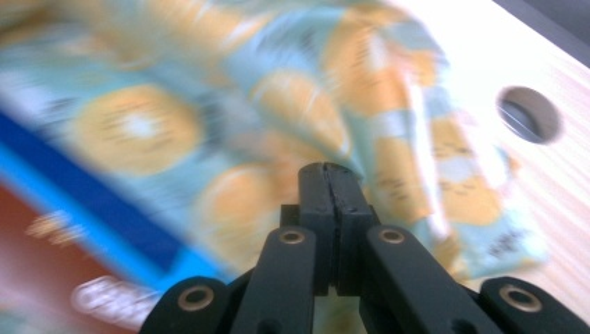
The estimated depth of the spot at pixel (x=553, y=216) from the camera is 20 cm.
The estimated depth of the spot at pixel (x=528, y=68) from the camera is 25 cm.
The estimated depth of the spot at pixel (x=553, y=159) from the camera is 22 cm.
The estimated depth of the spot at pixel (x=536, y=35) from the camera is 26 cm.
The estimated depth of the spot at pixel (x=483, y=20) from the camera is 26 cm.
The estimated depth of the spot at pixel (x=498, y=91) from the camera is 23 cm.
